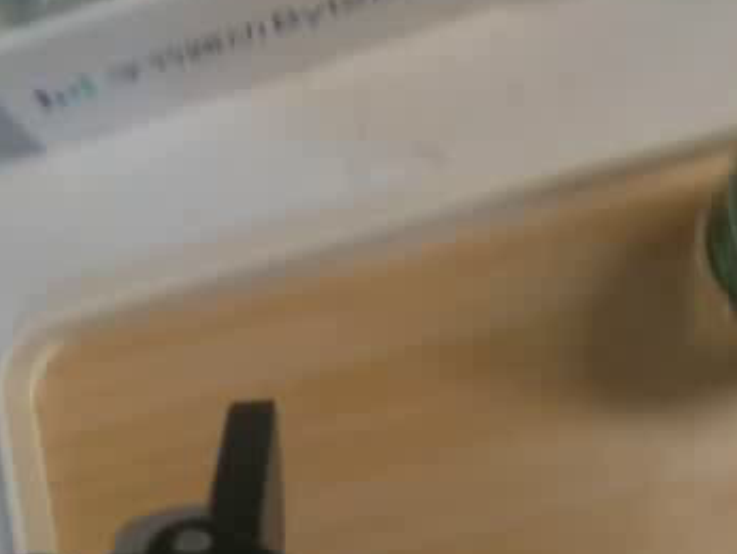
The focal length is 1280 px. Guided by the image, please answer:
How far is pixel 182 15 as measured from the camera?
364 millimetres

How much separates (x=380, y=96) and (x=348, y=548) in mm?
145

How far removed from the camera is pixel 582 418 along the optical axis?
39.8cm

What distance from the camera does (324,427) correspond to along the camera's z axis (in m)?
0.402

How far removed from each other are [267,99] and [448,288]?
88mm

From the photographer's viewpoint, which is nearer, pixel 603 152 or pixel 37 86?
pixel 37 86

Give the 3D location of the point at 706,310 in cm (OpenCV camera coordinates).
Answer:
(10.2, 1.0, 39.5)

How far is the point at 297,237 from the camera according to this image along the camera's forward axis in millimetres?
415

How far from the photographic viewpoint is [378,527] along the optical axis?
1.297ft

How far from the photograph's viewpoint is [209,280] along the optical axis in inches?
16.22

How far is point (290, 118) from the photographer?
42.3 centimetres

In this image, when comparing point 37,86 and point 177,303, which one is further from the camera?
point 177,303

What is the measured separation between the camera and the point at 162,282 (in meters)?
0.413

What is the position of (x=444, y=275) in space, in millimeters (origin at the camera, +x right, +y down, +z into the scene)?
(24, 0, 409)

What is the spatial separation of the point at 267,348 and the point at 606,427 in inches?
4.20

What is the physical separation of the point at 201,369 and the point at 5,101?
0.103 m

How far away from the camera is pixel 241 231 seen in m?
0.416

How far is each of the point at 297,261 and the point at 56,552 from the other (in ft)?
0.381

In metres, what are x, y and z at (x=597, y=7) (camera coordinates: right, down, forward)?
(0.075, -0.089, 0.425)

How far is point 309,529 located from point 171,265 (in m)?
0.094
